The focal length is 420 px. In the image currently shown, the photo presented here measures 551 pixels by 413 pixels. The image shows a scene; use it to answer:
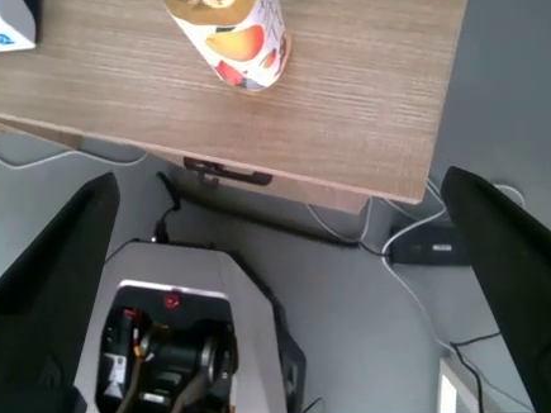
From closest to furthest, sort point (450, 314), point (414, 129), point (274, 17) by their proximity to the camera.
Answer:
1. point (274, 17)
2. point (414, 129)
3. point (450, 314)

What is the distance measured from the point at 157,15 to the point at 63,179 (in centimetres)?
92.5

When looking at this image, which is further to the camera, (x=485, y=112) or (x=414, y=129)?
(x=485, y=112)

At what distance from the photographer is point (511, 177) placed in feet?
3.378

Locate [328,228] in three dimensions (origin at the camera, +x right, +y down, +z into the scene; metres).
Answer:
(0.130, 0.055, 1.040)

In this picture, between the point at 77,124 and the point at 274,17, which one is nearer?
the point at 274,17

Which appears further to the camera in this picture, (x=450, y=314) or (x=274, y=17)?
(x=450, y=314)

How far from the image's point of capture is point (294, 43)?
37.2 centimetres

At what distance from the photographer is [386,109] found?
0.356 metres

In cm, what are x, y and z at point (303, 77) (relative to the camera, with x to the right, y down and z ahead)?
(2.4, -11.4, 36.8)

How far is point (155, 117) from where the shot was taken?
0.386m

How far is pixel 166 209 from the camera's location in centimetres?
111.0

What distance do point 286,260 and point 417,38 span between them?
75.3cm

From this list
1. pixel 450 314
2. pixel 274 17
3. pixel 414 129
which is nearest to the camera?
pixel 274 17

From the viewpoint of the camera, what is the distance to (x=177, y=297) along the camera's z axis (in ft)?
2.846

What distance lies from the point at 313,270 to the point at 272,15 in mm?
814

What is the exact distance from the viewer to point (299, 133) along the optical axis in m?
0.364

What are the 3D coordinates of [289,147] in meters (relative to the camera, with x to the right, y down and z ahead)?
(0.012, -0.051, 0.365)

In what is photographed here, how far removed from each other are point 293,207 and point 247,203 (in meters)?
0.120

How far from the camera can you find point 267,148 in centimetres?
36.7

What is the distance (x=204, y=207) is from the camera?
1100mm

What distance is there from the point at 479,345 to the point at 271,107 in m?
0.869

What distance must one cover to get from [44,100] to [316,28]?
277 millimetres
